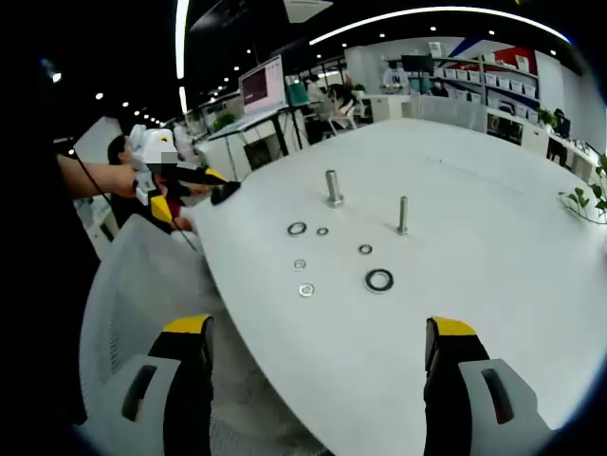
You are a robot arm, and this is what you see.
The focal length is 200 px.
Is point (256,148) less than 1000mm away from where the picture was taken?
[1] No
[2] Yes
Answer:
1
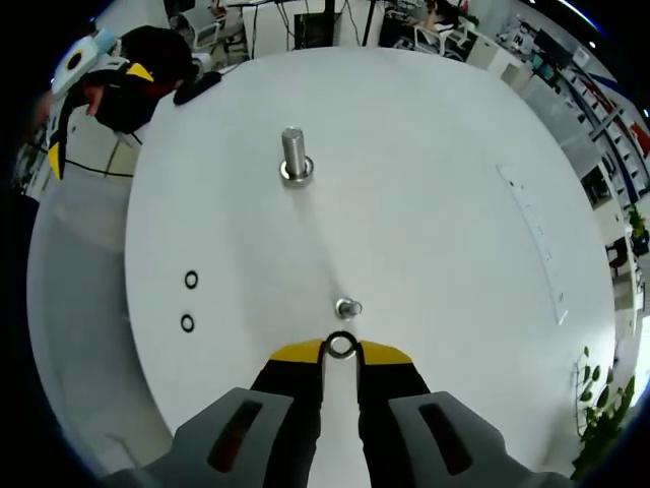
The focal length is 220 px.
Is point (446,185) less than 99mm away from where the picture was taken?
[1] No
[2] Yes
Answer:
1
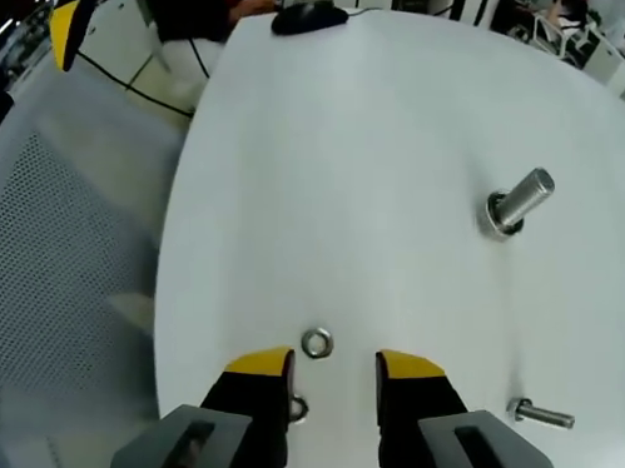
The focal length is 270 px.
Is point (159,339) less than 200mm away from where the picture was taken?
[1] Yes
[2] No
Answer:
1
